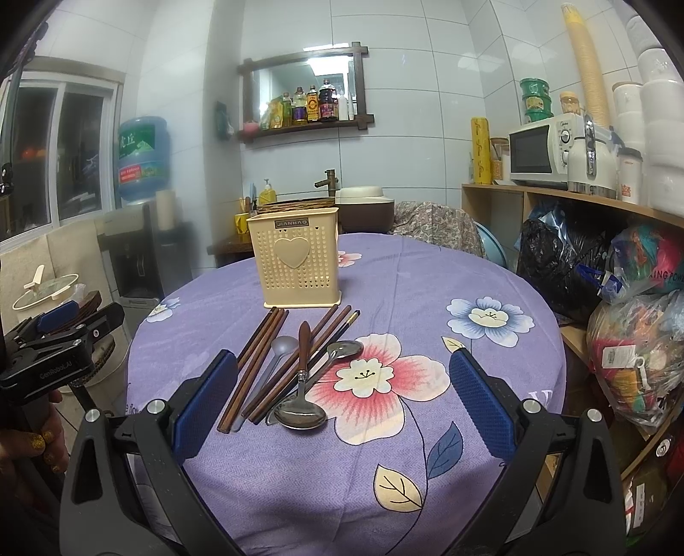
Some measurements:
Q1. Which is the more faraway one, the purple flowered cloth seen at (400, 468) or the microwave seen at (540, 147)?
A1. The microwave is further.

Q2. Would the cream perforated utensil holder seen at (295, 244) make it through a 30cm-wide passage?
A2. Yes.

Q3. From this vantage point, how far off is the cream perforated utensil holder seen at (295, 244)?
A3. I'd estimate 39.4cm.

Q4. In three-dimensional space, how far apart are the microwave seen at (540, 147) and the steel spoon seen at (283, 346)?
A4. It's about 105.0cm.

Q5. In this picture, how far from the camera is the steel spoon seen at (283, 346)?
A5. The steel spoon seen at (283, 346) sits about 32.3cm away.

